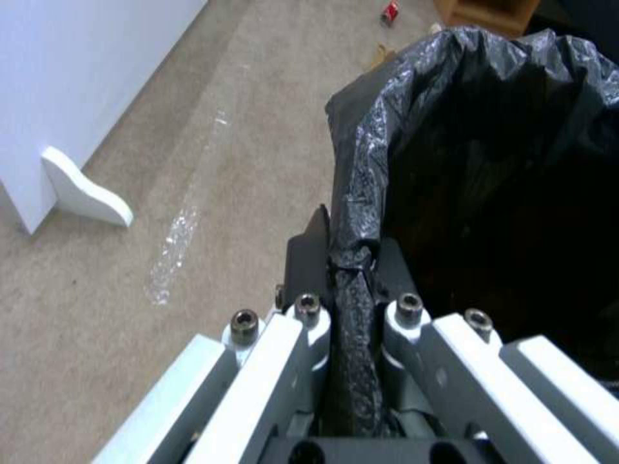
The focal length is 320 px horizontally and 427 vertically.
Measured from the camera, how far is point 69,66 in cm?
59.8

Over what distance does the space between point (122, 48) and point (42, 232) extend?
1.199 ft

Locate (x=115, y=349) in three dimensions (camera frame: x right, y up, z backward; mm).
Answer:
(-330, -149, -524)

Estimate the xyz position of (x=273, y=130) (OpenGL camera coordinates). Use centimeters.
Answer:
(-10.8, 21.8, -90.4)

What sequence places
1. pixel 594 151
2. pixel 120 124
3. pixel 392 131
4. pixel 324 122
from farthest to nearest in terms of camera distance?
pixel 324 122
pixel 120 124
pixel 594 151
pixel 392 131

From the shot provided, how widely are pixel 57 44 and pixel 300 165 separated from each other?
0.53 meters

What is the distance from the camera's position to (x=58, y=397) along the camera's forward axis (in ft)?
1.55

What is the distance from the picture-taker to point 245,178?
786 mm

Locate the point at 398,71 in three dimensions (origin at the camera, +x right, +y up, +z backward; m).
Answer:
(0.038, 0.051, -0.134)

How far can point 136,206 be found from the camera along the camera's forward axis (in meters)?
0.68

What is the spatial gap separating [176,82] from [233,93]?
16.7cm

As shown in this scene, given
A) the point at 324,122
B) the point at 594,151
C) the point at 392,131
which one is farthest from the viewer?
the point at 324,122

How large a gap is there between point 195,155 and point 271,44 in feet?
1.81

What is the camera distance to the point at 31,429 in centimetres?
44.9

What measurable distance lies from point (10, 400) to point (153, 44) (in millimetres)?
712

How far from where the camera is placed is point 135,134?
0.79m

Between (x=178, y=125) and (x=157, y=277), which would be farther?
(x=178, y=125)

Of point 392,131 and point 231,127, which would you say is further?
point 231,127

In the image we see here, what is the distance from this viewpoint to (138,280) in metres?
0.59

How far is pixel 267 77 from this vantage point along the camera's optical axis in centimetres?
104.4

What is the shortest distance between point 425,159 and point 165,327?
20.87 inches

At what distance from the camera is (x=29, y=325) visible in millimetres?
517

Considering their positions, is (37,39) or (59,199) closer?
(37,39)
